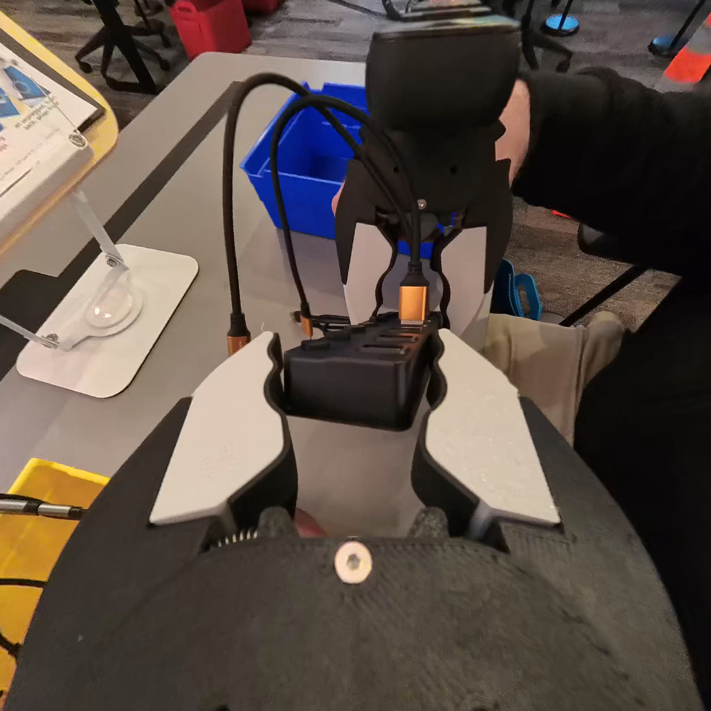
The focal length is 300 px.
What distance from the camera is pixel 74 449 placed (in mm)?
338

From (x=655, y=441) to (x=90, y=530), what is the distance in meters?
0.333

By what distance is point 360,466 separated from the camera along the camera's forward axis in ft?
1.031

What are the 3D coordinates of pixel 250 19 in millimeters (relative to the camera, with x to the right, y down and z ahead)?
(-874, -2802, 2484)

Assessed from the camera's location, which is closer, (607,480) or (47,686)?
(47,686)

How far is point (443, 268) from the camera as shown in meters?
0.185

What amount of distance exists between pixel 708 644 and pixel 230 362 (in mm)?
326

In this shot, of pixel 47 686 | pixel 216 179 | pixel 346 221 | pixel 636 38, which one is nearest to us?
pixel 47 686

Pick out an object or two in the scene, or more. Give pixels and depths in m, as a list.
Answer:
- black USB hub [357,379]: 0.096 m

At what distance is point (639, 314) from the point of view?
114.3 centimetres

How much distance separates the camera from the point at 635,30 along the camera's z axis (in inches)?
81.02

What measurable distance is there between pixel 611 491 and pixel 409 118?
324 mm

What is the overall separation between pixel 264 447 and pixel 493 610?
0.054 m

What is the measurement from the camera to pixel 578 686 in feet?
0.124

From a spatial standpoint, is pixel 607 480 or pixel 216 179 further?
pixel 216 179

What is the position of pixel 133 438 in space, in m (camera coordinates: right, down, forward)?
(-0.253, 0.094, 0.340)

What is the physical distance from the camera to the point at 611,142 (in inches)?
8.41

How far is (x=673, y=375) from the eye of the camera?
239 millimetres
